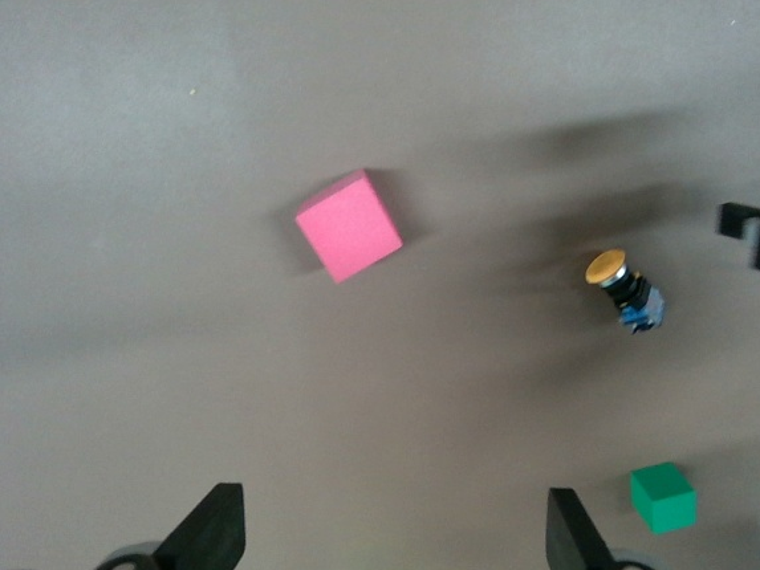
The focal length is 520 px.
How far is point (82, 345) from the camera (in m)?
0.452
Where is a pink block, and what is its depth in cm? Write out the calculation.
Pixel: (349, 229)
Edge pixels: (326, 189), (369, 264)
Size in the image = √((369 - 326)² + (264 - 189)²) = 86 px
True size ≈ 6.4 cm
Distance from the camera = focal length · true size / size in the image = 520 · 6.4 / 86 = 38.7 cm
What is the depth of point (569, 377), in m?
0.529
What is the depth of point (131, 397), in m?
0.478
